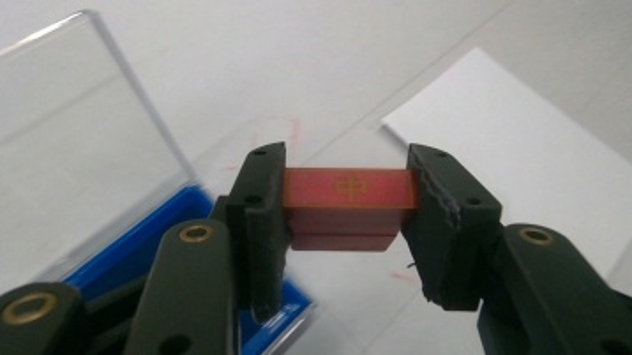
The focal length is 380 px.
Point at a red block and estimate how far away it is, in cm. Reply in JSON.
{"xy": [348, 207], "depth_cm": 10.0}
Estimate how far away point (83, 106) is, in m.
0.218
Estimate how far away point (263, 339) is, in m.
0.163
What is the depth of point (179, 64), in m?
0.237
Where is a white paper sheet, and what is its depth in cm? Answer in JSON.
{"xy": [567, 188], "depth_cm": 22.8}
